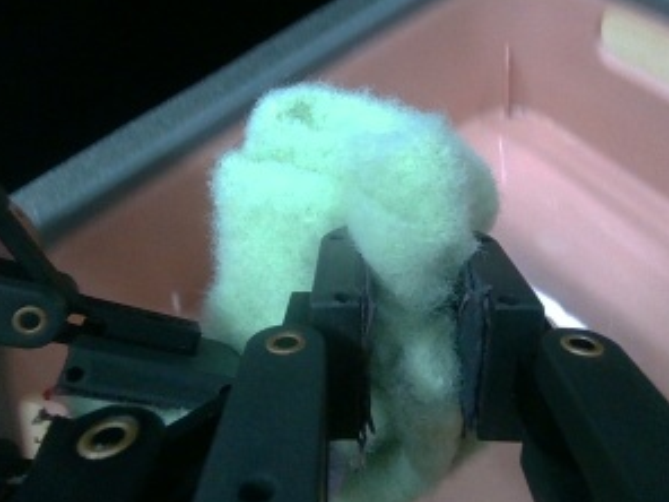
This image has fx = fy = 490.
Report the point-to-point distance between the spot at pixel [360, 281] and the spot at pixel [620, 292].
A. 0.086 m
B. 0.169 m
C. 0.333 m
B
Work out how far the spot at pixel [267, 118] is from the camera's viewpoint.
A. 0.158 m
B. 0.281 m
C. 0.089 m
C
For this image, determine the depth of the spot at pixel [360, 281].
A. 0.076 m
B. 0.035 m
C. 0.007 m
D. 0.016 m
A
